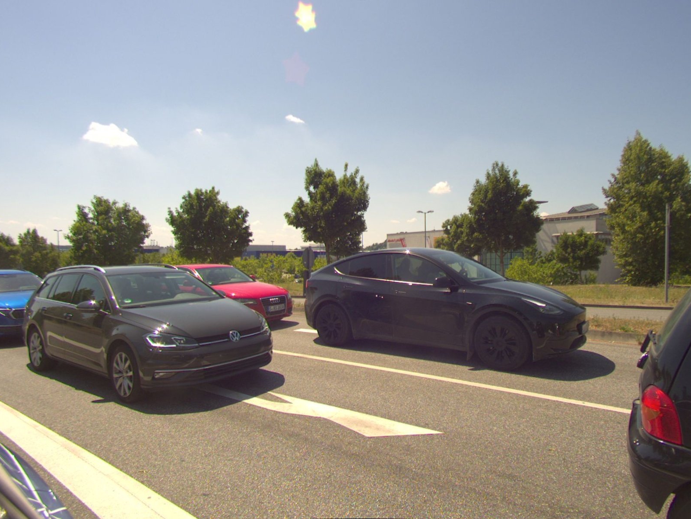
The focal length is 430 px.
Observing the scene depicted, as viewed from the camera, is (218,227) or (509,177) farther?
(218,227)

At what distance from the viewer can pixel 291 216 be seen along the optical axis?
92.1 feet

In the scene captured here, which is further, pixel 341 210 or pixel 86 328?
pixel 341 210

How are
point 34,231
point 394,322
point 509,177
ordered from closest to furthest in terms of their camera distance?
point 394,322 < point 509,177 < point 34,231

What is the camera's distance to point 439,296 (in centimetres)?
603

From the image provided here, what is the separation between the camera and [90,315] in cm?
519

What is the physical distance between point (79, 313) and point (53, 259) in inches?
2551

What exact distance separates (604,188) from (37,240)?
65.0 meters

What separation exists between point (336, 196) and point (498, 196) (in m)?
10.9

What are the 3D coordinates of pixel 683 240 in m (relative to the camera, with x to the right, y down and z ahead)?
(17.80, -0.96, 21.93)

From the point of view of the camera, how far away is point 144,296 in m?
6.60

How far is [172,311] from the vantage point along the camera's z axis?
497cm

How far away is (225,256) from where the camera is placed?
40359 mm

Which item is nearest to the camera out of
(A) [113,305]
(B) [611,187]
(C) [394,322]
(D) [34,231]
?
(A) [113,305]

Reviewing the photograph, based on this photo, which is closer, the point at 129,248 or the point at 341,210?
the point at 341,210

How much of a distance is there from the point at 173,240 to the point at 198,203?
4.34 metres

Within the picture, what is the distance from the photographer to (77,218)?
42.0 metres

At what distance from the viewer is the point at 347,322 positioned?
707 centimetres

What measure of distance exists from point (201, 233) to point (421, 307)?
35.8 m

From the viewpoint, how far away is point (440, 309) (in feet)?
19.4

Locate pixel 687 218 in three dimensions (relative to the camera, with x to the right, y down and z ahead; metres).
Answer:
(17.37, -2.02, 21.13)

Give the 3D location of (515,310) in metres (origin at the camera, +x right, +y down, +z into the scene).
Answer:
(2.15, 0.63, 5.34)

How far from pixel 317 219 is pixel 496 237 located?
12.3m
